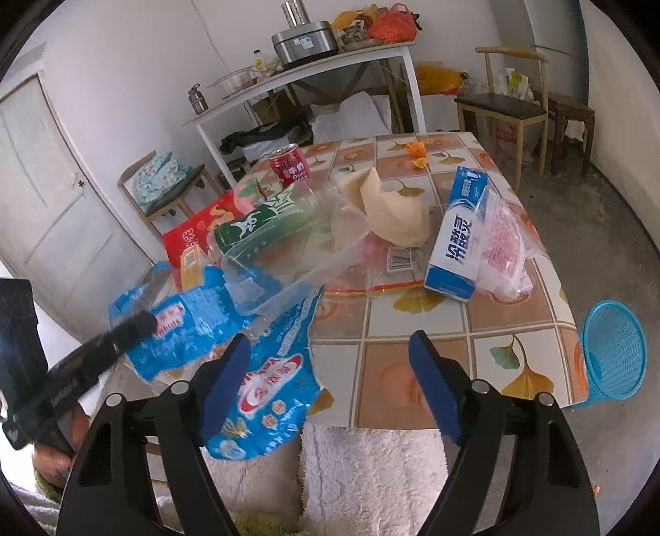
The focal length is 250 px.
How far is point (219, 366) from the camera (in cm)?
8.5
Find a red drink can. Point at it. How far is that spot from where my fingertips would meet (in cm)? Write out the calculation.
Where the fingertips would meet: at (329, 342), depth ≈ 12.9 cm
Red drink can: at (289, 166), depth ≈ 41.9 cm
Ahead = object depth − fingertip depth = 41.9 − 12.9 = 29.0 cm
Right of the fingertips ≈ -6.7 cm
Down from the fingertips ≈ -22.3 cm
Straight-line distance = √(ahead² + right² + down²) = √(29.0² + (-6.7)² + (-22.3)²) = 37.2 cm
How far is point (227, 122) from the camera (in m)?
1.667
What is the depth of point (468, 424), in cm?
5.7
